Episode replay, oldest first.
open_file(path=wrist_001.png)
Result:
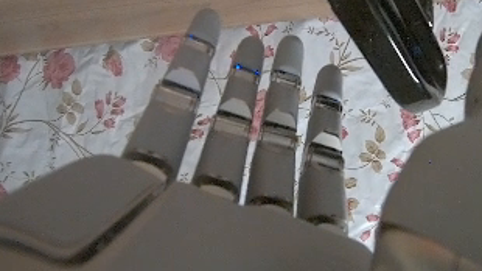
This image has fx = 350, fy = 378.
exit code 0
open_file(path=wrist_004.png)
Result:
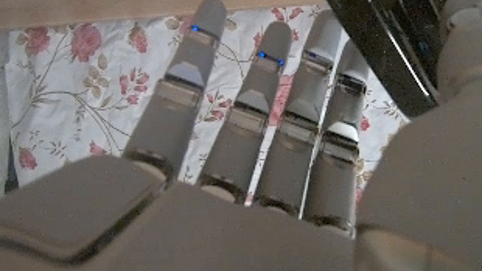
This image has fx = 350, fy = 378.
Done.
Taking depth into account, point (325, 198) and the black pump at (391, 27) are 5.9 centimetres apart.
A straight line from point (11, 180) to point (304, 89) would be 73.8 centimetres long.
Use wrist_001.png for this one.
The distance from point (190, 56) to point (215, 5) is 40.3 centimetres.
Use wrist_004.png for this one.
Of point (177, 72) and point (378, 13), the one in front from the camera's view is point (378, 13).
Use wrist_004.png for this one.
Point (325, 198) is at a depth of 11.5 centimetres.
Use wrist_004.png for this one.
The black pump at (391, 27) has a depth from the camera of 11.1 centimetres.
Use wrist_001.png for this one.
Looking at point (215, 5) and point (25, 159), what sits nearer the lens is point (215, 5).
